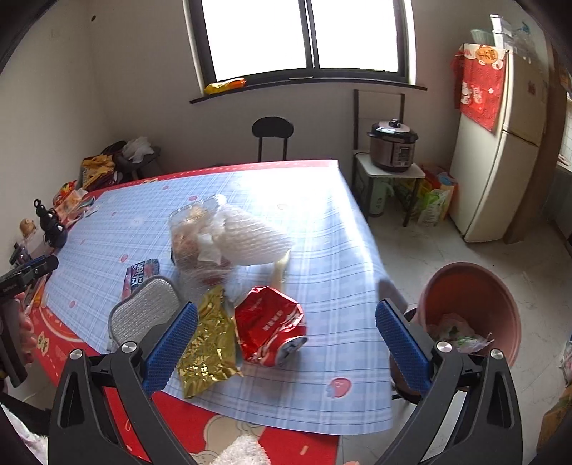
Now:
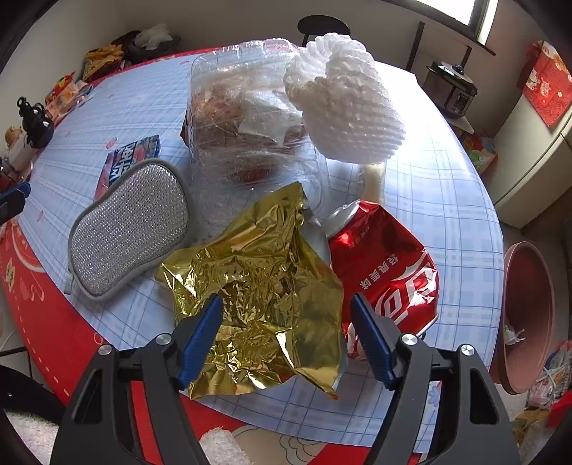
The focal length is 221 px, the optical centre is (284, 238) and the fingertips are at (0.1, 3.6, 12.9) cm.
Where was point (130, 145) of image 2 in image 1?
[140, 263]
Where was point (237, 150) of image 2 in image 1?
[199, 270]
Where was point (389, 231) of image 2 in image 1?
[275, 298]
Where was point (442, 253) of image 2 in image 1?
[327, 303]
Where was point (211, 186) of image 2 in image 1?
[190, 289]
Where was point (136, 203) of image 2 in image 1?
[151, 300]
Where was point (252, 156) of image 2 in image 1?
[206, 272]
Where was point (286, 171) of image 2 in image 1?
[224, 277]
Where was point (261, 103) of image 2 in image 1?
[206, 243]
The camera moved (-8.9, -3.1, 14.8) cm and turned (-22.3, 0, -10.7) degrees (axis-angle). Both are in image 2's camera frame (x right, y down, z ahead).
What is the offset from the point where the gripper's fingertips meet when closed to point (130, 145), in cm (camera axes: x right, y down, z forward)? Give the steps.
Same point in image 1: (140, 263)
Lens distortion: too large to triangulate
Estimated depth ≈ 20.9 cm
Right of the camera ≈ -19.4 cm
Down from the camera ≈ -11.7 cm
From the fingertips = (right, down, depth) - fingertips = (-19.4, -11.7, 20.9) - (0.1, 3.6, 12.9) = (-19.5, -15.3, 8.0) cm
Between the fingers? no
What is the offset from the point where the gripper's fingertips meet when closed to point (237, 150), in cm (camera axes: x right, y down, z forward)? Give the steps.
Same point in image 1: (199, 270)
Lens distortion: too large to triangulate
Estimated depth ≈ 15.3 cm
Right of the camera ≈ -3.5 cm
Down from the camera ≈ -6.6 cm
From the fingertips = (right, down, depth) - fingertips = (-3.5, -6.6, 15.3) - (0.1, 3.6, 12.9) = (-3.6, -10.2, 2.4) cm
Between the fingers? no
